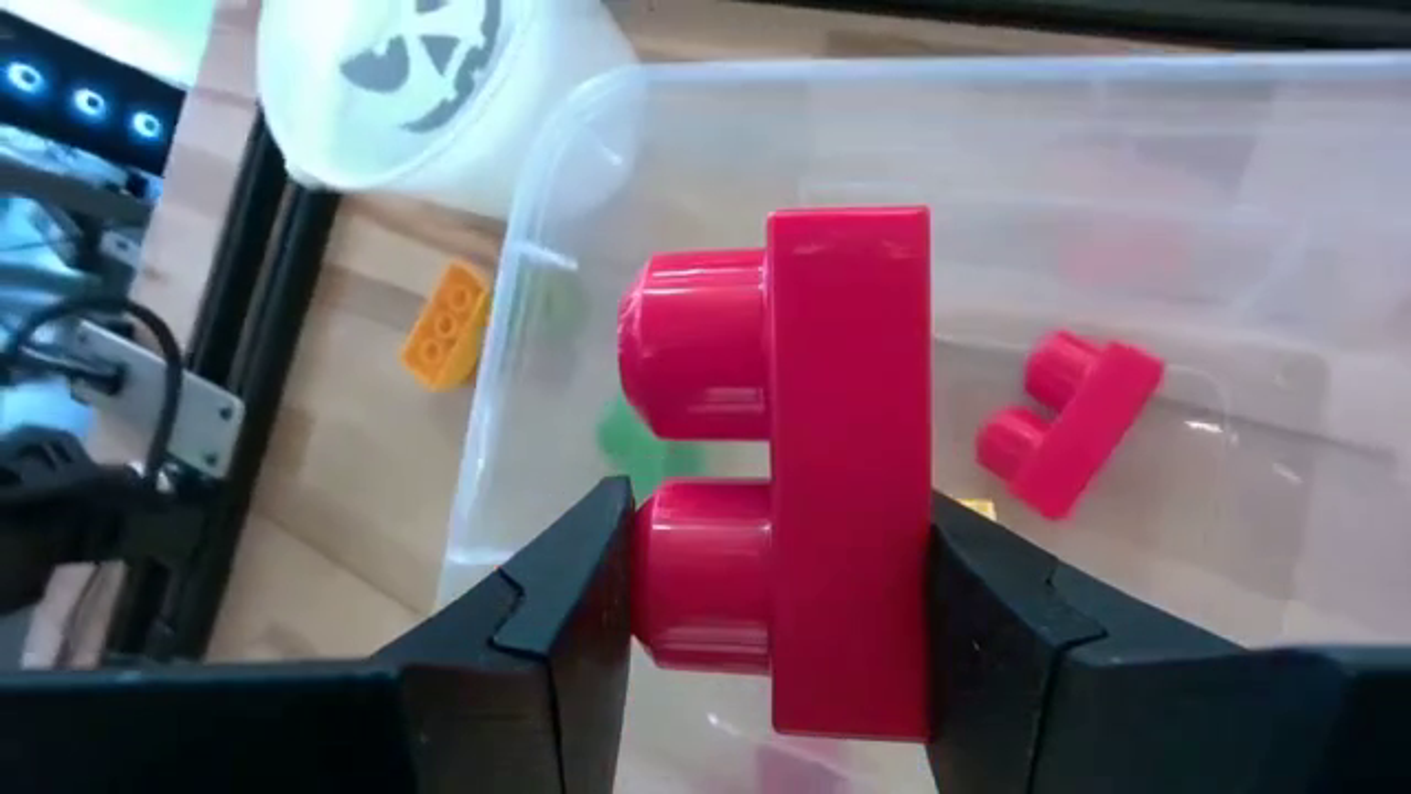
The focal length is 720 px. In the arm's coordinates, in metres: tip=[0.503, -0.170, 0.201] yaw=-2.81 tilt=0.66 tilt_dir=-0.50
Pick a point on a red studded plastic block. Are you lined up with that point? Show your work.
Red studded plastic block: pixel (796, 477)
Going straight down, the gripper lands at: (772, 519)
Gap right in the image ~ 0.011 m
Gap up in the image ~ 0.006 m
Image right, in the arm's axes = (cos(yaw), sin(yaw)) = (cos(-2.81), sin(-2.81)) = (-0.946, -0.326)
Image up, in the arm's axes = (-sin(yaw), cos(yaw)) = (0.326, -0.946)
Move = gap right * image right + gap up * image up = 0.011 * (-0.946, -0.326) + 0.006 * (0.326, -0.946) = (-0.008, -0.009) m
New position = tip + move = (0.503, -0.170) + (-0.008, -0.009) = (0.495, -0.179) m
Distance to move = sqrt((-0.008)**2 + (-0.009)**2) = 0.012 m
Lined up (within 0.02 m)? 0.012 < 0.02, so yes
